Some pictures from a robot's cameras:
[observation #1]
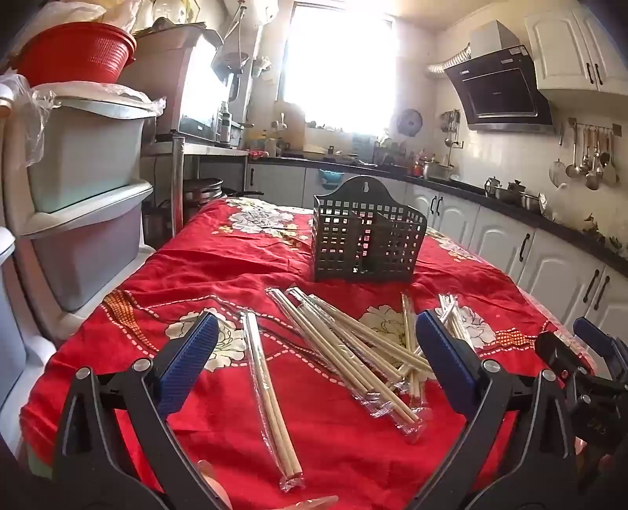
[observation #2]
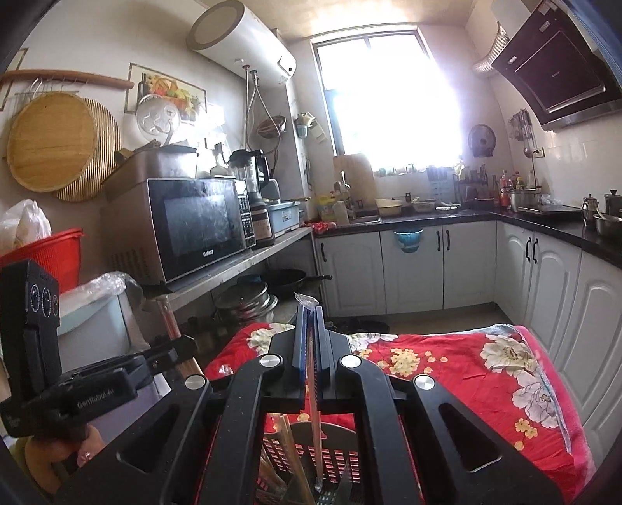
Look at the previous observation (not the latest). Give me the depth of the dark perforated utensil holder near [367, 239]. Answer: 0.371 meters.
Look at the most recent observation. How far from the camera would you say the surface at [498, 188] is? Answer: 1.425 meters.
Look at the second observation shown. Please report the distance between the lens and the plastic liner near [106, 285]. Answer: 0.338 meters.
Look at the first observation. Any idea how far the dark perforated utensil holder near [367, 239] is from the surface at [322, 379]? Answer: 0.233 meters.
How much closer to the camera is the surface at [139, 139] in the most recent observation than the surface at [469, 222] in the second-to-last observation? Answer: 0.411 meters.
